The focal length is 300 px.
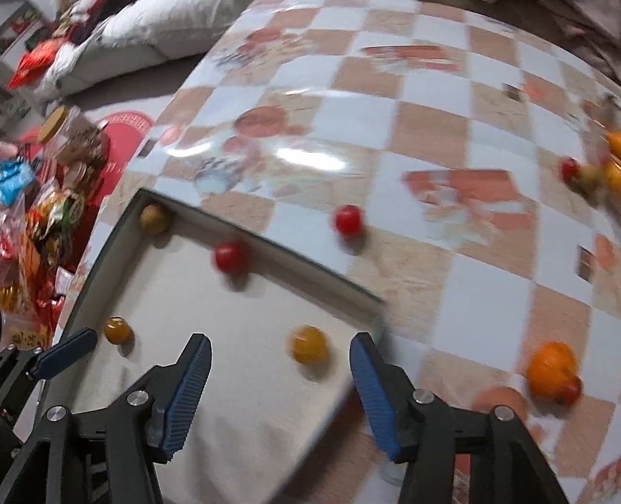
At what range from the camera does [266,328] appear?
18.4 cm

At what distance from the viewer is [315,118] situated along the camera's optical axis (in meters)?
0.238

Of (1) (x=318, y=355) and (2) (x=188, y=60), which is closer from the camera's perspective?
(1) (x=318, y=355)

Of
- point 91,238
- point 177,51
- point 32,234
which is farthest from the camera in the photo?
point 177,51

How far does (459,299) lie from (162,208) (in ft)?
0.747

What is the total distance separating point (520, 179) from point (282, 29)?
32.7 cm

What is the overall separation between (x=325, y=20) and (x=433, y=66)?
0.161 meters

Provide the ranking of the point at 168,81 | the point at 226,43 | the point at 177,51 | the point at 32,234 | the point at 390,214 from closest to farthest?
1. the point at 390,214
2. the point at 226,43
3. the point at 32,234
4. the point at 177,51
5. the point at 168,81

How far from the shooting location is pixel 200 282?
204 millimetres

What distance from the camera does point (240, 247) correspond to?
0.189m

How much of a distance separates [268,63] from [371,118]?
149mm

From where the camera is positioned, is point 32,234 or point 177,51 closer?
point 32,234

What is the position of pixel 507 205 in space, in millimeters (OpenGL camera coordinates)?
(146, 35, -181)

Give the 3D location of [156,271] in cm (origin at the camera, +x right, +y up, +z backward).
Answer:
(-12.4, -1.5, -21.5)

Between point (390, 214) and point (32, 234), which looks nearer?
point (390, 214)

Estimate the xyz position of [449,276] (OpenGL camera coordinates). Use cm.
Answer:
(9.0, -1.5, -17.5)

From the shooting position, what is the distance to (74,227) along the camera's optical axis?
0.437m

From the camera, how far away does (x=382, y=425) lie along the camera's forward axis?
7.4cm

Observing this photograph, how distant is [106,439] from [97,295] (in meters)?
0.200

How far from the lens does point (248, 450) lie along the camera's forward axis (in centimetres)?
15.6

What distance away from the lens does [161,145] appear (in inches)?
10.56

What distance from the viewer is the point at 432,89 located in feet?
0.744

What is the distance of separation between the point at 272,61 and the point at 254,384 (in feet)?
1.047
